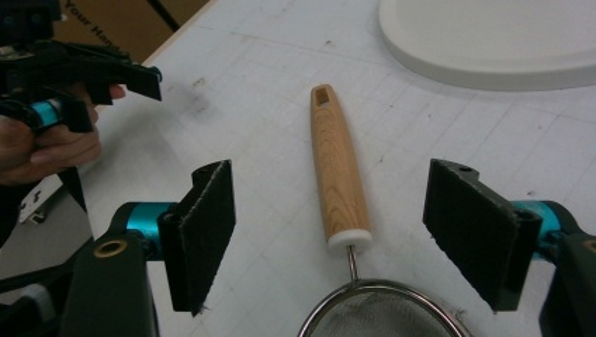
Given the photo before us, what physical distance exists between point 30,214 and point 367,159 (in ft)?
7.46

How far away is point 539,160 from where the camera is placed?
0.13 metres

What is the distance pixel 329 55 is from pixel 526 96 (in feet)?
0.47

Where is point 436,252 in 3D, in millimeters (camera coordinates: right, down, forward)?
(59, 36, 130)

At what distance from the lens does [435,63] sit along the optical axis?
17.7 centimetres

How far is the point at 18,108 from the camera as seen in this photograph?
0.19 m

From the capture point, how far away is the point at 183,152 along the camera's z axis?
10.65 inches

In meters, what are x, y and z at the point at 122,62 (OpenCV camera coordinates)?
(-0.149, -0.090, 0.259)

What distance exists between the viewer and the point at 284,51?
0.952 feet

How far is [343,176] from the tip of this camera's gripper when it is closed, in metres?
0.04

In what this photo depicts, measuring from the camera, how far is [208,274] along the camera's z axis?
79 millimetres

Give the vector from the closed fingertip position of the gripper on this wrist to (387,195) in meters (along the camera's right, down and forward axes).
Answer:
(0.037, 0.008, 0.044)

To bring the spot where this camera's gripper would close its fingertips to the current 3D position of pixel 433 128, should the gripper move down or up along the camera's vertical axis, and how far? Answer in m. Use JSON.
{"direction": "up", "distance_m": 0.028}

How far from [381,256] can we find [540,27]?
144 millimetres

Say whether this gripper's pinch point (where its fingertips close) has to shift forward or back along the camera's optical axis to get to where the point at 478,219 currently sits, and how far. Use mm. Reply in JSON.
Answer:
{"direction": "back", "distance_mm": 36}

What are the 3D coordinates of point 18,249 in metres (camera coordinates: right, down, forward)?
(-1.533, 0.448, 1.669)

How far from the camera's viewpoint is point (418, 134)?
0.17 m

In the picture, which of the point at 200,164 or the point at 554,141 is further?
the point at 200,164

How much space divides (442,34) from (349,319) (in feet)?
0.56

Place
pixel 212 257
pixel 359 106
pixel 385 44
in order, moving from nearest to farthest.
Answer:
pixel 212 257, pixel 359 106, pixel 385 44

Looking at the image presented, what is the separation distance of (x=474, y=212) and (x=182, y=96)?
1.075ft

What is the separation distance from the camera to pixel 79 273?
5.4 cm

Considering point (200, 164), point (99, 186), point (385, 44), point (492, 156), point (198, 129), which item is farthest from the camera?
point (99, 186)

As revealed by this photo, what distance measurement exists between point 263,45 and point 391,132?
197 mm

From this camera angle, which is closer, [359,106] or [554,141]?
[554,141]

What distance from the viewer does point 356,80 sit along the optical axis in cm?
21.8

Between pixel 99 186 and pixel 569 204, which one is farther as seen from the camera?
pixel 99 186
